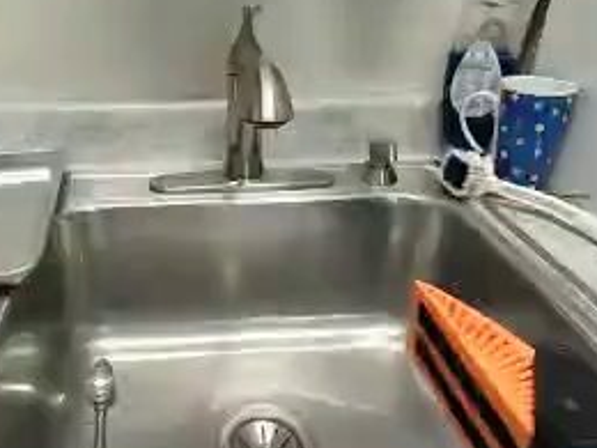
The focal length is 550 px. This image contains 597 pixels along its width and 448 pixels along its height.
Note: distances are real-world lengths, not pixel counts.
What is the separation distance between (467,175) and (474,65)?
16.5 centimetres

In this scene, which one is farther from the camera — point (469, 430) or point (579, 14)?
point (579, 14)

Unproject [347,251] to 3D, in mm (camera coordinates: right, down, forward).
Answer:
(64, 36, 799)

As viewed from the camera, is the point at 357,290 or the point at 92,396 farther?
the point at 357,290

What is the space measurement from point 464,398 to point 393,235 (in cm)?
64.5

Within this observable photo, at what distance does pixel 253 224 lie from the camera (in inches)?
29.58

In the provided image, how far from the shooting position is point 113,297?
730 mm

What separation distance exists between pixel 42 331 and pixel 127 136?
319 millimetres

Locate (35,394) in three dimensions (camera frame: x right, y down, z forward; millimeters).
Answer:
(-277, 181, 557)

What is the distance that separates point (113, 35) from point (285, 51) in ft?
0.83

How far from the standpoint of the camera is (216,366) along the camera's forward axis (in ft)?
2.47

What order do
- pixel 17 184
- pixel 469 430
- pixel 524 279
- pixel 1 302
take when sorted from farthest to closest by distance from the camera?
pixel 17 184 > pixel 524 279 > pixel 1 302 > pixel 469 430

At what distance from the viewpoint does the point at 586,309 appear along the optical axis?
23.51 inches

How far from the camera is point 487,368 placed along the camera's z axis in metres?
0.15

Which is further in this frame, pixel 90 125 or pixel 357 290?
pixel 357 290

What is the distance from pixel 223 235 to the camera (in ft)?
2.45

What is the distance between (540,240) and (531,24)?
13.22 inches

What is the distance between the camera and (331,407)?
0.73m

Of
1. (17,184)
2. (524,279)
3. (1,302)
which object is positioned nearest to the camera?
(1,302)

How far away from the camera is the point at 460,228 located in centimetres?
75.0

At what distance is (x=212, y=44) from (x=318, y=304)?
403mm

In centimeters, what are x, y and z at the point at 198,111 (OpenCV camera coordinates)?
(-14.7, -16.7, 79.3)

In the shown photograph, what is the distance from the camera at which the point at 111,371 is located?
701 millimetres
